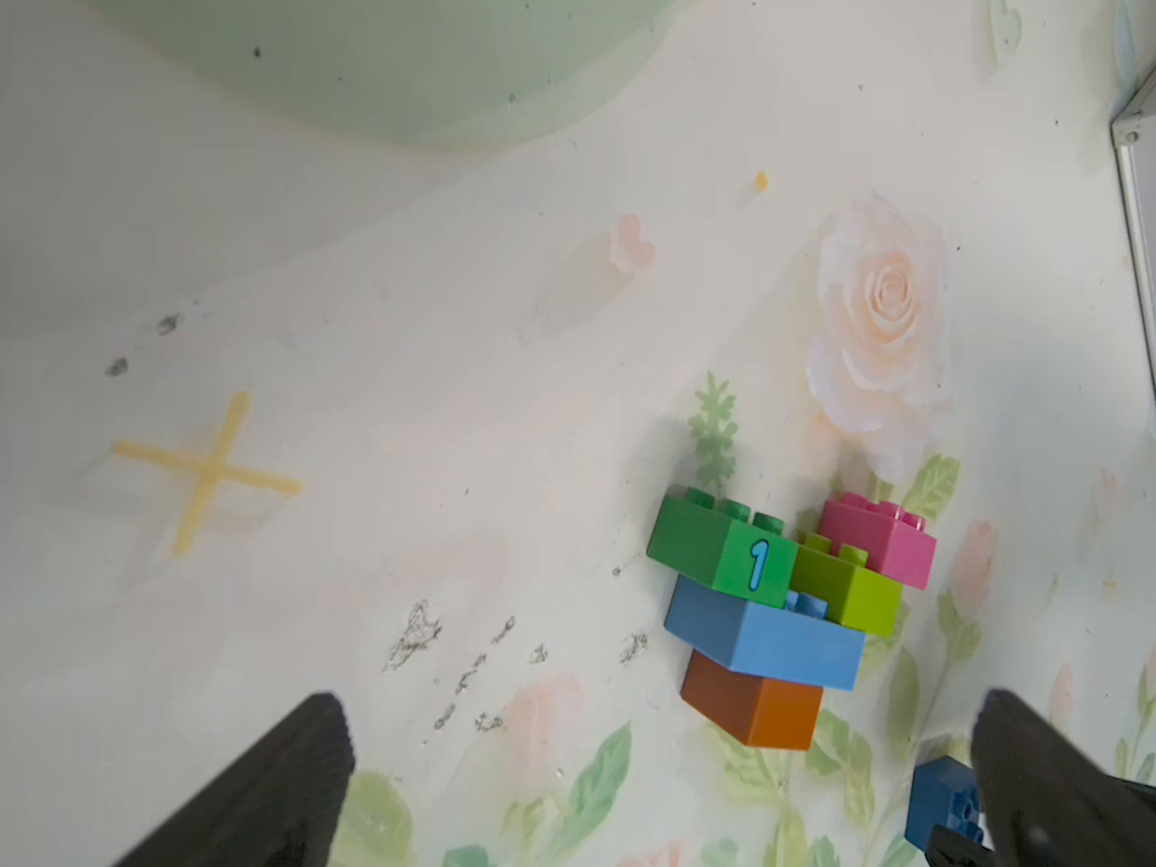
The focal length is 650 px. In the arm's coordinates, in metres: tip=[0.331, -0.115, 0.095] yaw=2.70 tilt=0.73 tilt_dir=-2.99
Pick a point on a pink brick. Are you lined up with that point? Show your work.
Pink brick: at (877, 538)
Spot straight below the gripper: (458, 547)
Offset right in the picture ≈ 0.146 m
Offset up in the picture ≈ -0.021 m
Picture right, in the arm's axes = (cos(yaw), sin(yaw)) = (cos(2.70), sin(2.70)) = (-0.904, 0.427)
Picture up, in the arm's axes = (-sin(yaw), cos(yaw)) = (-0.427, -0.904)
Move = offset right × picture right + offset up × picture up = 0.146 × (-0.904, 0.427) + (-0.021) × (-0.427, -0.904) = (-0.123, 0.081) m
New position = tip + move = (0.331, -0.115) + (-0.123, 0.081) = (0.208, -0.034) m
Distance to move = √((-0.123)² + 0.081²) = 0.147 m
Lined up (within 0.02 m)? 0.147 ≥ 0.02, so no
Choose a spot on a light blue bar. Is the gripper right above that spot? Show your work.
Light blue bar: at (764, 637)
Spot straight below the gripper: (458, 547)
Offset right in the picture ≈ 0.081 m
Offset up in the picture ≈ -0.035 m
Picture right, in the arm's axes = (cos(yaw), sin(yaw)) = (cos(2.70), sin(2.70)) = (-0.904, 0.427)
Picture up, in the arm's axes = (-sin(yaw), cos(yaw)) = (-0.427, -0.904)
Move = offset right × picture right + offset up × picture up = 0.081 × (-0.904, 0.427) + (-0.035) × (-0.427, -0.904) = (-0.058, 0.066) m
New position = tip + move = (0.331, -0.115) + (-0.058, 0.066) = (0.273, -0.049) m
Distance to move = √((-0.058)² + 0.066²) = 0.088 m
Lined up (within 0.02 m)? 0.088 ≥ 0.02, so no
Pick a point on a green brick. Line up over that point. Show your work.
Green brick: at (714, 547)
Spot straight below the gripper: (458, 547)
Offset right in the picture ≈ 0.065 m
Offset up in the picture ≈ -0.007 m
Picture right, in the arm's axes = (cos(yaw), sin(yaw)) = (cos(2.70), sin(2.70)) = (-0.904, 0.427)
Picture up, in the arm's axes = (-sin(yaw), cos(yaw)) = (-0.427, -0.904)
Move = offset right × picture right + offset up × picture up = 0.065 × (-0.904, 0.427) + (-0.007) × (-0.427, -0.904) = (-0.056, 0.034) m
New position = tip + move = (0.331, -0.115) + (-0.056, 0.034) = (0.275, -0.081) m
Distance to move = √((-0.056)² + 0.034²) = 0.066 m
Already lined up (within 0.02 m)? 0.066 ≥ 0.02, so no
